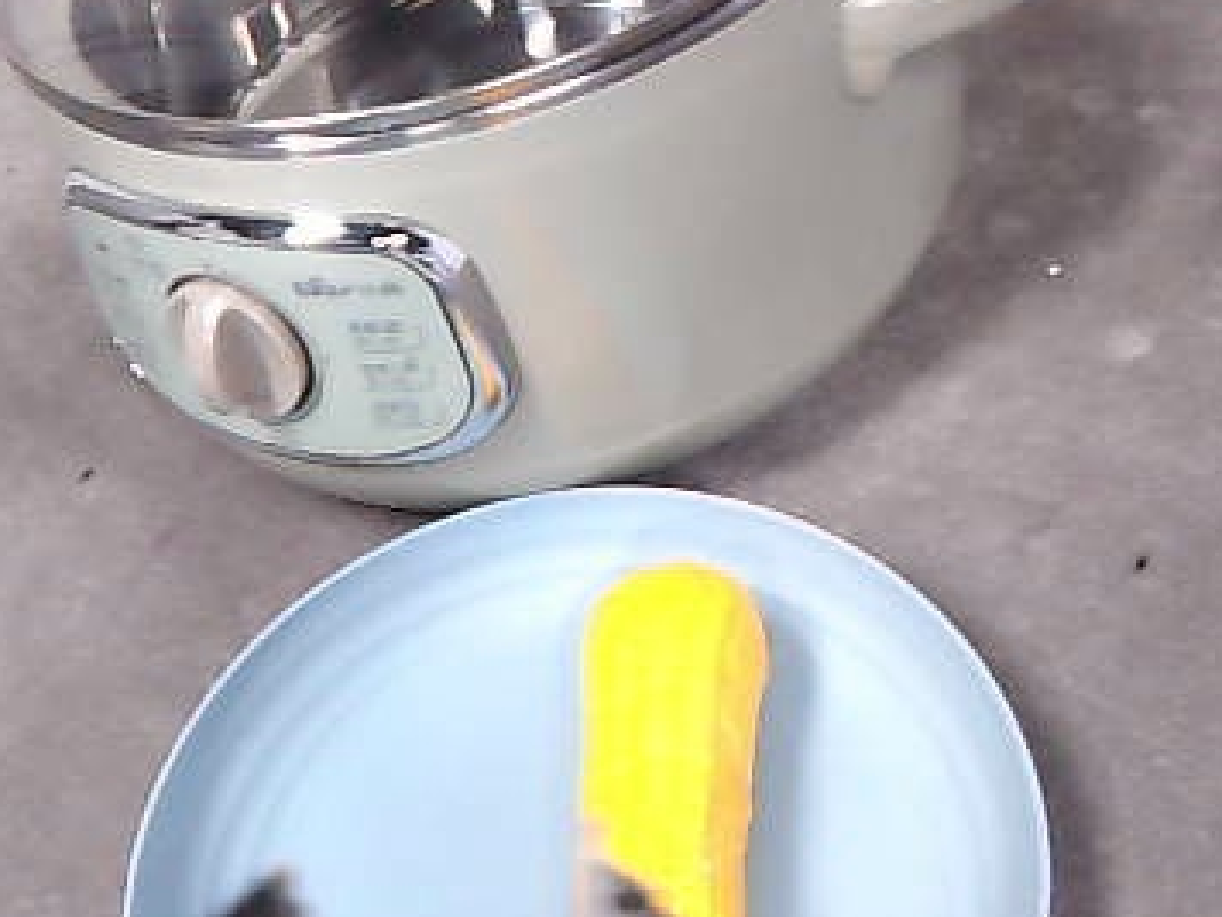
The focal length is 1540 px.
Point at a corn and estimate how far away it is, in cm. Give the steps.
Location: (674, 671)
Opposite edges: (585, 764), (753, 768)
Apparent size = √((753 - 585)² + (768 - 764)²) = 168 px
True size ≈ 3.6 cm
Distance = focal length · true size / apparent size = 1540 · 3.6 / 168 = 33.0 cm
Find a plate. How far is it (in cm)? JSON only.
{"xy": [386, 750], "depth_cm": 38.1}
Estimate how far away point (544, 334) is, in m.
0.352
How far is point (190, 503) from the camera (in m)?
0.458
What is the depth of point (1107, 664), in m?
0.351
